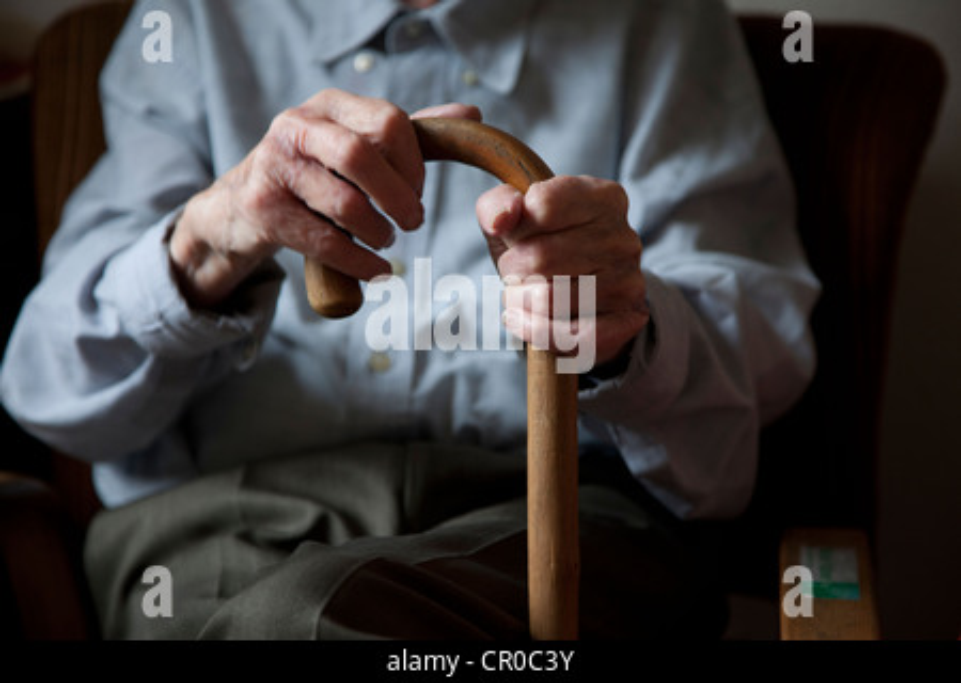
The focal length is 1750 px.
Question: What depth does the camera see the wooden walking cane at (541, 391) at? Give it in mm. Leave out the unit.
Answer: 1041

